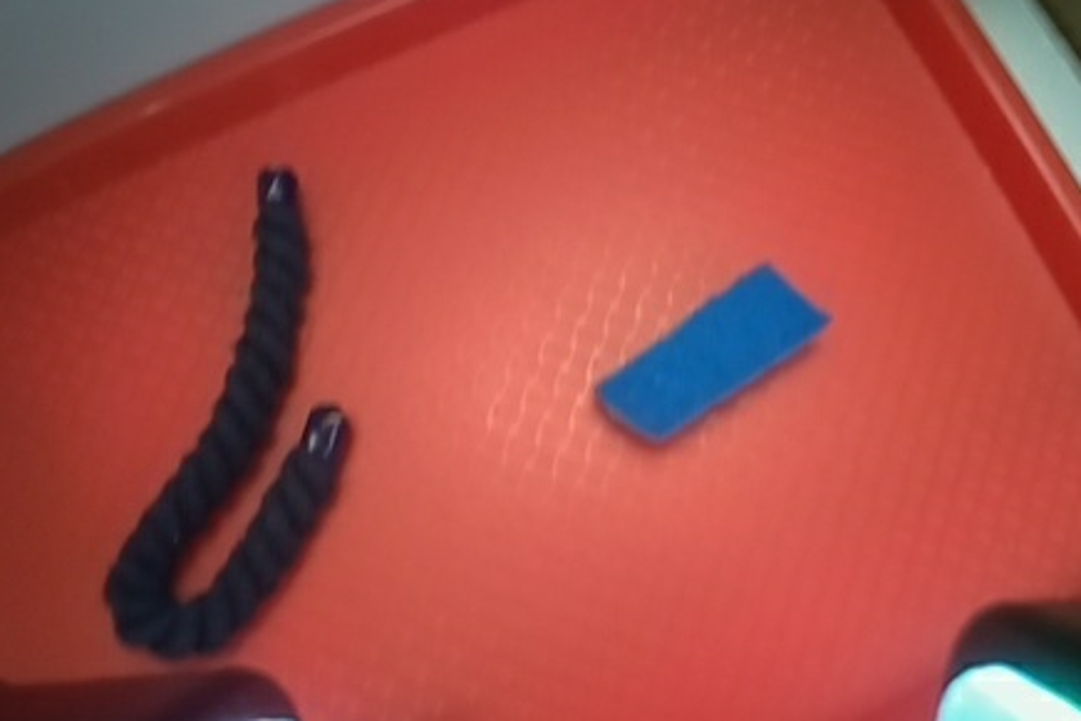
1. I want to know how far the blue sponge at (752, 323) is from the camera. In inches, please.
10.2 inches
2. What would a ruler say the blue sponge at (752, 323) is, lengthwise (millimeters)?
71 millimeters
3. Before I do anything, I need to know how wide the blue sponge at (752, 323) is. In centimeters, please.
2.8 centimeters
